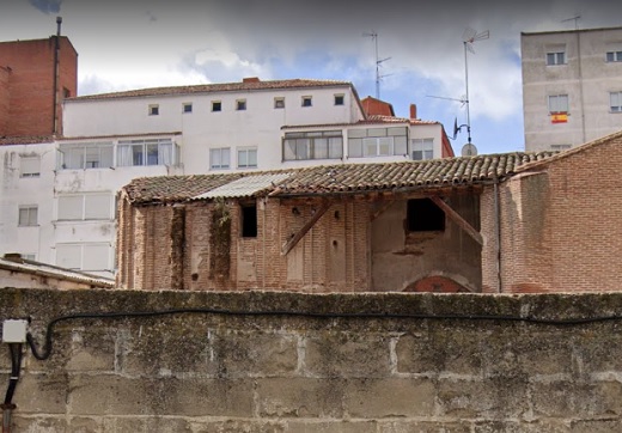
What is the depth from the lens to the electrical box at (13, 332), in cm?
482.4
